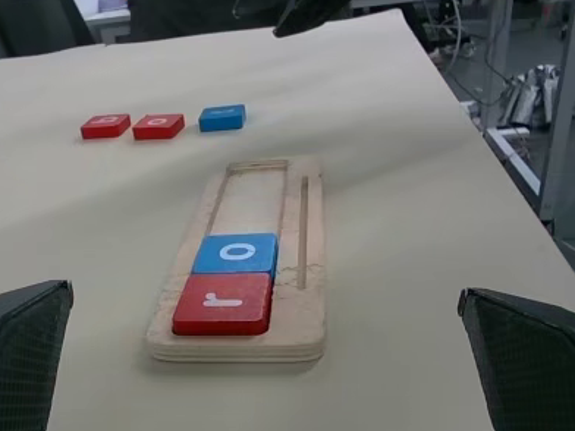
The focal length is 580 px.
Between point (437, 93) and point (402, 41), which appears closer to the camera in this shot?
point (437, 93)

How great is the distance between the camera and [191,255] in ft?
0.80

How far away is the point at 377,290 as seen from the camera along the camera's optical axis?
0.719 ft

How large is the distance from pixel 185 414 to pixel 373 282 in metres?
0.09

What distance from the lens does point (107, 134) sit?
43.4 cm

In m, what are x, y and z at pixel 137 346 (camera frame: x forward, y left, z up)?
(0.197, 0.053, -0.047)

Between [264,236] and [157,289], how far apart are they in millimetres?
50

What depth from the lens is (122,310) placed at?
0.22m

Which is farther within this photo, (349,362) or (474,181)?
(474,181)

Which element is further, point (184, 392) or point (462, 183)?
point (462, 183)

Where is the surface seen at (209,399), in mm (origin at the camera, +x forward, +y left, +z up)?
(172, 24, -57)

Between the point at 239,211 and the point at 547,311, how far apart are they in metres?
0.21

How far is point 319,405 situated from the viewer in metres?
0.17

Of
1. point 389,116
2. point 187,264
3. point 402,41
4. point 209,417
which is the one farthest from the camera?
point 402,41

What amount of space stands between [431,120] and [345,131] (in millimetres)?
58

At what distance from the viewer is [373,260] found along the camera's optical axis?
241 mm

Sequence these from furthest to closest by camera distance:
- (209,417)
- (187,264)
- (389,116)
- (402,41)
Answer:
(402,41) > (389,116) > (187,264) > (209,417)

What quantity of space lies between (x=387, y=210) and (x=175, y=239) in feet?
0.33

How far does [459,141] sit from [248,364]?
22.9 centimetres

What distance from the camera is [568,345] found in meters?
0.08

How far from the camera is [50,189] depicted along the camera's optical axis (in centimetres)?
34.5

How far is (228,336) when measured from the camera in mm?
194

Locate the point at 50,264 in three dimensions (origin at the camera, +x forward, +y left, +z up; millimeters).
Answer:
(253, 108, -22)
